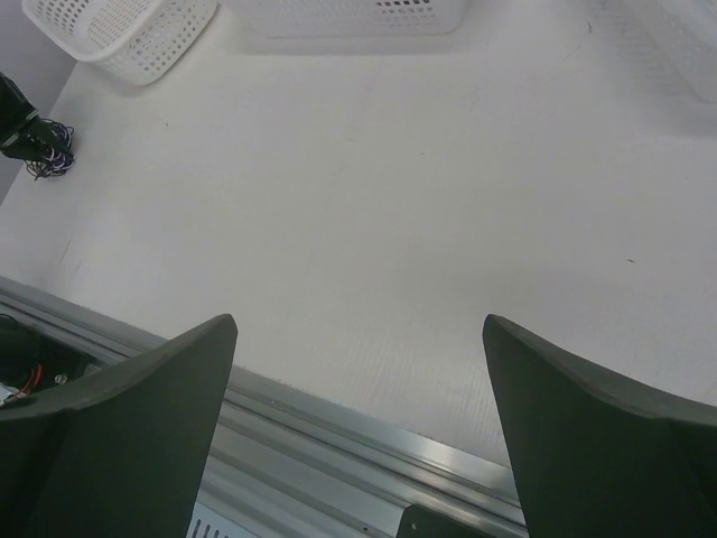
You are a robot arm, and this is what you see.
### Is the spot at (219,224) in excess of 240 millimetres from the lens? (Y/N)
Y

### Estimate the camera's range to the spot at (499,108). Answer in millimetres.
Somewhere near 429 millimetres.

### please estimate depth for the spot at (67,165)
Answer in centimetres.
Close to 65.7 centimetres.

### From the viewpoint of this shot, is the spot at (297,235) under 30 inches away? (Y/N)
Y

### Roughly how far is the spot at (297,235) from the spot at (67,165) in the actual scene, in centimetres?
approx 44.2 centimetres

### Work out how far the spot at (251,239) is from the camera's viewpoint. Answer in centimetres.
Looks like 48.7 centimetres.

